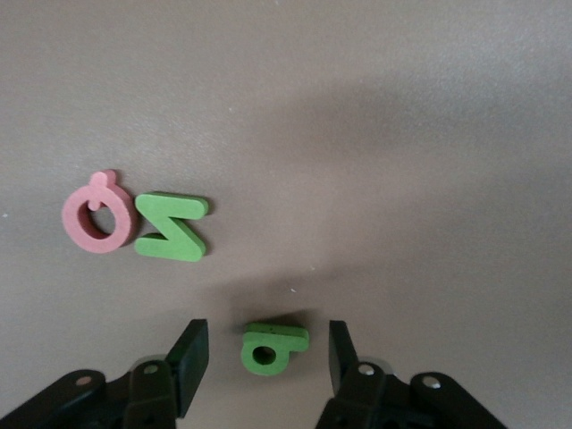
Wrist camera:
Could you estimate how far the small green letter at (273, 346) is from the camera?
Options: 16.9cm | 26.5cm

16.9cm

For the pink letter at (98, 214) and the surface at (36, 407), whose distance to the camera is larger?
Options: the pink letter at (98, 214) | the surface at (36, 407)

the pink letter at (98, 214)

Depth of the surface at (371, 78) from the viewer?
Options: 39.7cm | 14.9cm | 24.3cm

14.9cm

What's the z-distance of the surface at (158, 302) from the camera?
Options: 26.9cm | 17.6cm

17.6cm

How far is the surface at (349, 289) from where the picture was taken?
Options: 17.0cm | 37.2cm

17.0cm

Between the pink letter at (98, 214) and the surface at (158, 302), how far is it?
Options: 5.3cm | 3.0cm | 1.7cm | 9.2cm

5.3cm

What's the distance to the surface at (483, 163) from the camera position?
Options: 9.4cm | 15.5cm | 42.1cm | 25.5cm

15.5cm

